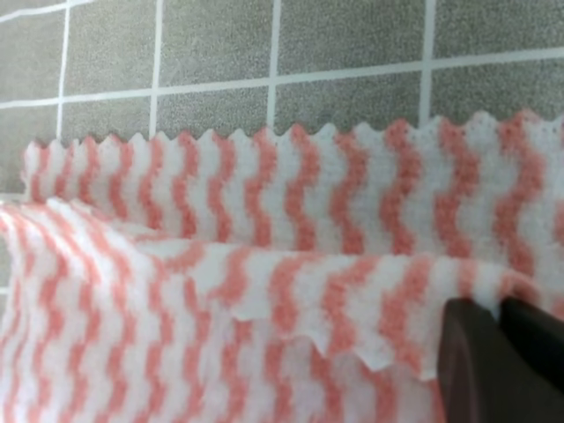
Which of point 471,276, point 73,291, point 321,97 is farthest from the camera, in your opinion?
point 73,291

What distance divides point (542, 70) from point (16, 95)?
199mm

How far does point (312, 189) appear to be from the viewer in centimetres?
15.8

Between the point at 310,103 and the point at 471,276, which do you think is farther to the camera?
the point at 310,103

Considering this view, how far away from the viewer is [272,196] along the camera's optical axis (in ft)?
0.540

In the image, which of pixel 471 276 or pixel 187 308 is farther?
pixel 187 308

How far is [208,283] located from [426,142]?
0.245 ft

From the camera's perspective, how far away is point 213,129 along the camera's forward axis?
0.179 meters

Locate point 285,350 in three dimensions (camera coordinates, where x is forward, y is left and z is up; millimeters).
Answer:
(151, -4, -35)

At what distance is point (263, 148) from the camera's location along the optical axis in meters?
0.169

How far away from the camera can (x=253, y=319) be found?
15.6cm

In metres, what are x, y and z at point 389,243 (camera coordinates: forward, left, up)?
(0.144, -0.032, -0.004)

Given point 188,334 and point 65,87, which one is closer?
point 188,334

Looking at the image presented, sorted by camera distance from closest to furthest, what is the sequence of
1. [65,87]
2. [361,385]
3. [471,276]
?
[471,276] < [361,385] < [65,87]

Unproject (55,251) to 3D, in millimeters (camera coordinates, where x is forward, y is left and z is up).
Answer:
(196, 79, -9)

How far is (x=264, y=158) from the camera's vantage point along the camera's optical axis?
168 mm

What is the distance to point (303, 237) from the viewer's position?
0.513 ft

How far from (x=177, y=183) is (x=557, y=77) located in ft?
0.383

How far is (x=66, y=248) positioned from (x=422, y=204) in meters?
0.125

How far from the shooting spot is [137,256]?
17.6 centimetres

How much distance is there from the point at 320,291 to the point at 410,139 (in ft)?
0.158

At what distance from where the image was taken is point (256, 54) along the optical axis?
6.80 inches
